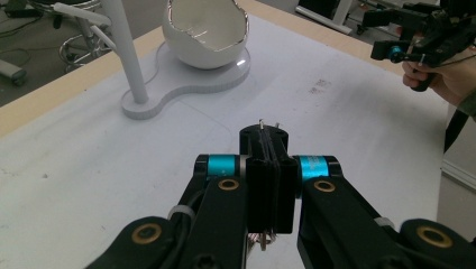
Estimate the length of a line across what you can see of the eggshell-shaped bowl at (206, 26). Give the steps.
Actual span ≈ 12.7 cm
Edge pixels: (164, 34), (247, 34)
Span in the image = 247 - 164 = 83 px
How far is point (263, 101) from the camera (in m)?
0.397
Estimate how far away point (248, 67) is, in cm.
43.2
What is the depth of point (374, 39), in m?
1.814
